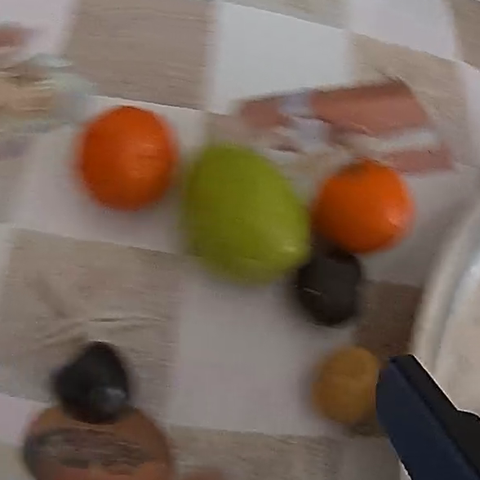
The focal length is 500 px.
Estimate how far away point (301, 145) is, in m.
0.20
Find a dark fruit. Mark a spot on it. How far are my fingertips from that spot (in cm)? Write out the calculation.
Where the fingertips would meet: at (173, 342), depth ≈ 13.1 cm
Dark fruit: at (328, 285), depth ≈ 16.4 cm
Ahead = object depth - fingertip depth = 16.4 - 13.1 = 3.3 cm
Right of the fingertips ≈ 5.2 cm
Down from the fingertips ≈ -1.0 cm
Total distance = √(ahead² + right² + down²) = √(3.3² + 5.2² + (-1.0)²) = 6.2 cm
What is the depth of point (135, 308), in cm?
17.4
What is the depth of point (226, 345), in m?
0.17
